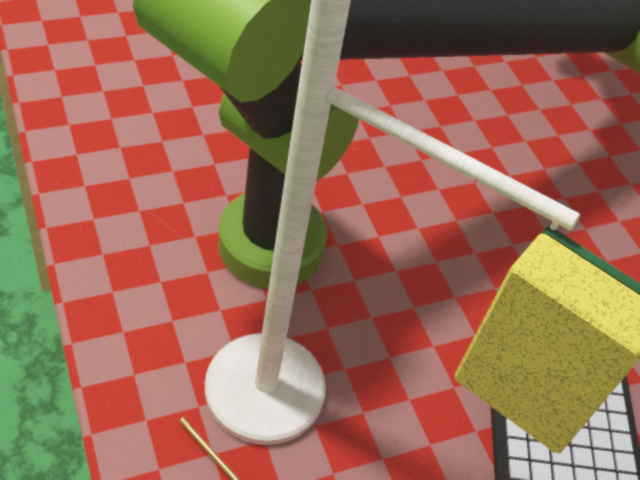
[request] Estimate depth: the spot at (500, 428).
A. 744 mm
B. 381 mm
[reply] A
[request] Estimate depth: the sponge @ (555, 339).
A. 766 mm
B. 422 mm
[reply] B
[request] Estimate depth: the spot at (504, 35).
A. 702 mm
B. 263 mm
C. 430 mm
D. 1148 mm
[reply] A
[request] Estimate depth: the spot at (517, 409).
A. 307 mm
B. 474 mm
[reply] B
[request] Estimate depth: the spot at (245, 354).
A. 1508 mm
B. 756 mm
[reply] B
